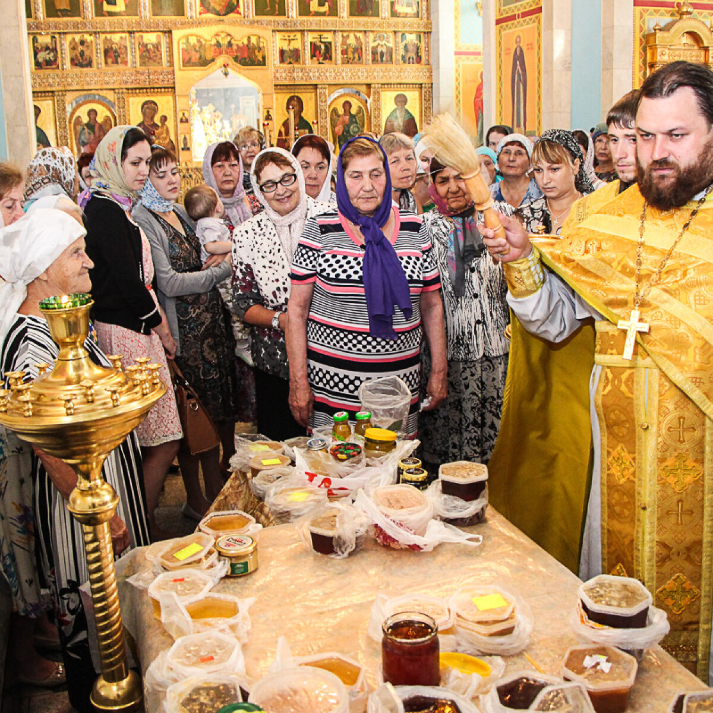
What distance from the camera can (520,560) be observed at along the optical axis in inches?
73.4

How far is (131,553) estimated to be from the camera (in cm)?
199

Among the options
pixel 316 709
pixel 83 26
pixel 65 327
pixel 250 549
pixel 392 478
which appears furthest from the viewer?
pixel 83 26

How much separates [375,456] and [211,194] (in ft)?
9.11

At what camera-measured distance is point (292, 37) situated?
15.5m

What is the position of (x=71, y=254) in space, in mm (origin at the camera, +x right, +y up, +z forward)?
(-874, 314, 2393)

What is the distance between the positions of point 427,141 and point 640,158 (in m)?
0.59

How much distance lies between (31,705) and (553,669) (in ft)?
6.79

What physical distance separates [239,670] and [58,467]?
99 cm

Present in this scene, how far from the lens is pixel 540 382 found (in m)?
2.74

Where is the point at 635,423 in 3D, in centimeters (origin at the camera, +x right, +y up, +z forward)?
(80, -19, 224)

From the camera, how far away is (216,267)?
4219mm

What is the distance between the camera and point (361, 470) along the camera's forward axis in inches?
90.3

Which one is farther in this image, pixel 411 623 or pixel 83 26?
pixel 83 26

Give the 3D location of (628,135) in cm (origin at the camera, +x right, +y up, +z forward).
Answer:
(116, 94, 333)

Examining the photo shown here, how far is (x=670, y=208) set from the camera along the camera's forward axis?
221cm

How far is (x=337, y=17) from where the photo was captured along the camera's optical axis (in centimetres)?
1568

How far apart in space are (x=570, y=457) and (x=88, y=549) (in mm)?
1677

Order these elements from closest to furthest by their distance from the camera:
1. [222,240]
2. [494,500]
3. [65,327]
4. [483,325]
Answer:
1. [65,327]
2. [494,500]
3. [483,325]
4. [222,240]

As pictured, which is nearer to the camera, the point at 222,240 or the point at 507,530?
the point at 507,530

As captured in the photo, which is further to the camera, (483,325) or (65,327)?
(483,325)

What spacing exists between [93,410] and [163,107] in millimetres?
14629

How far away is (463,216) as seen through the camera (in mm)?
3654
